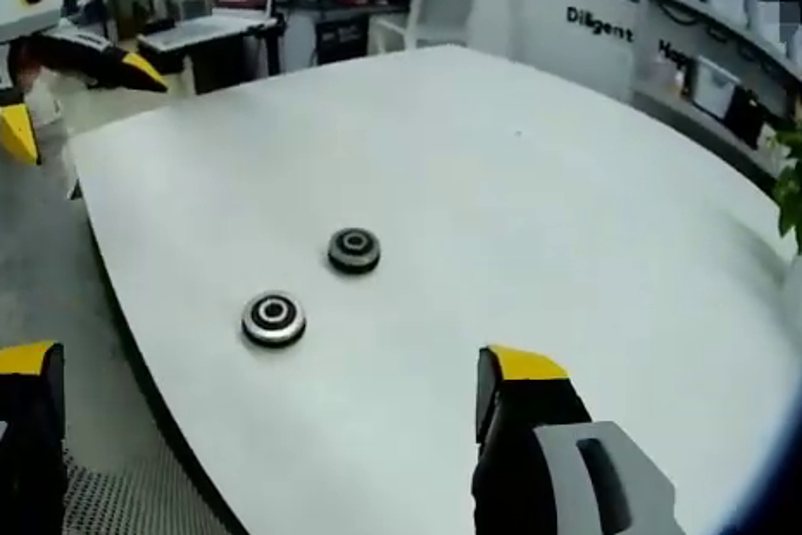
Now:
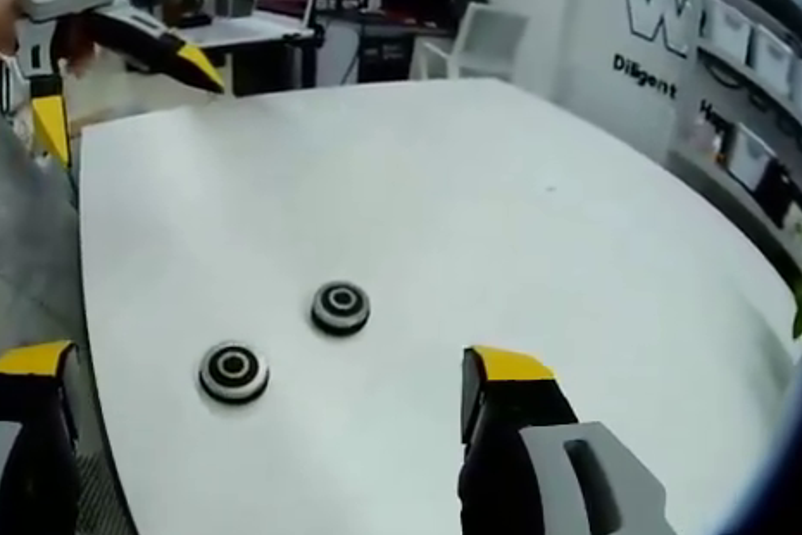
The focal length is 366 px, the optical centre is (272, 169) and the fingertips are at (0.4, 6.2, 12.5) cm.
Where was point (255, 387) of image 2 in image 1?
[295, 329]
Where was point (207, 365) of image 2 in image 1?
[249, 314]
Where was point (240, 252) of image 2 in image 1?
[251, 219]
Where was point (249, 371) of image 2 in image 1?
[288, 315]
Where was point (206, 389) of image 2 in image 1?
[250, 336]
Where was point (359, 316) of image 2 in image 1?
[372, 255]
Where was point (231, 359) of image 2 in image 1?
[271, 306]
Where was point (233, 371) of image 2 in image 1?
[274, 316]
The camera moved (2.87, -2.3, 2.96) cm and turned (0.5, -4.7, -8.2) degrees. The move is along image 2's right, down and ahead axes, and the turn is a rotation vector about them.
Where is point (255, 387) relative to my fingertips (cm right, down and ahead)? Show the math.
Match in image 1: (295, 329)
Lens distortion: too large to triangulate
Depth ~ 19.0 cm
Right of the camera ~ -1.0 cm
Down from the camera ~ 13.0 cm
From the fingertips = (right, down, depth) - fingertips = (-1.0, 13.0, 19.0) - (0.4, 6.2, 12.5) = (-1.4, 6.8, 6.5) cm
Between the fingers? no
